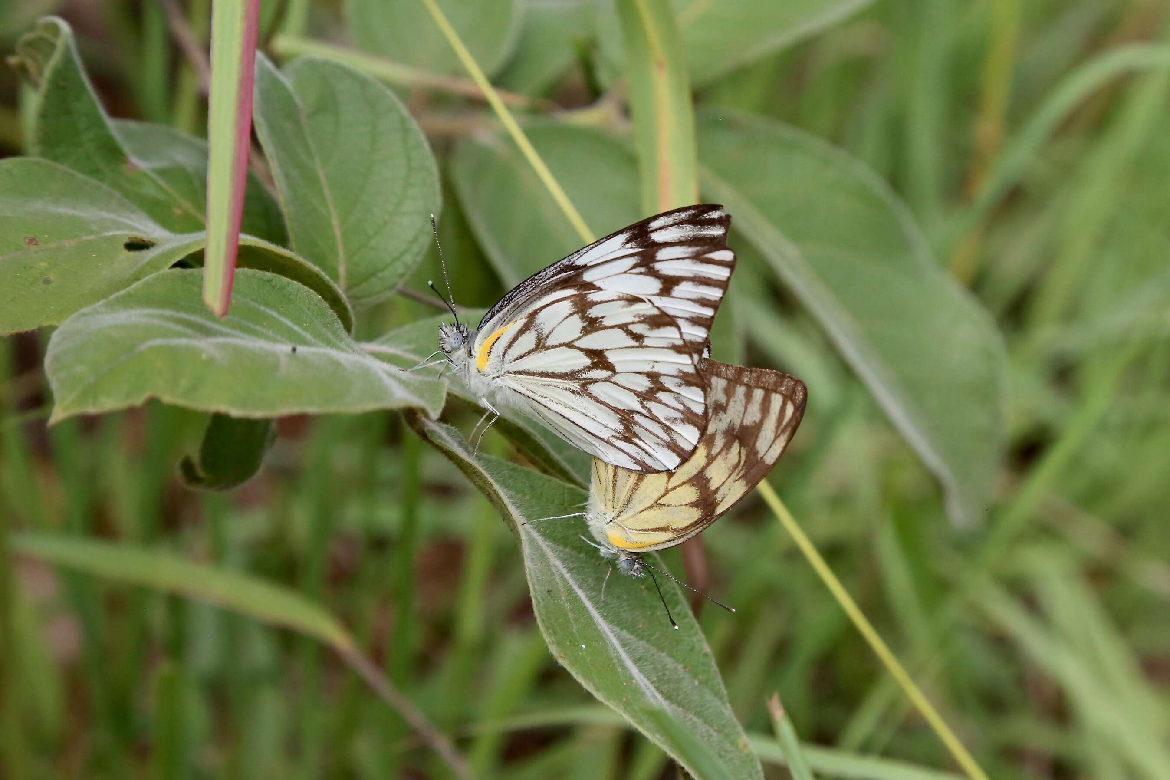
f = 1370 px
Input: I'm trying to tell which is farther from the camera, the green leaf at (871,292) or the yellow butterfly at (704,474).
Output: the green leaf
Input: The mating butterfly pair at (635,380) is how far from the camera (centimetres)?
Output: approximately 11.9 centimetres
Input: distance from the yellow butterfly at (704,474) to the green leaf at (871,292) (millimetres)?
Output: approximately 35 millimetres
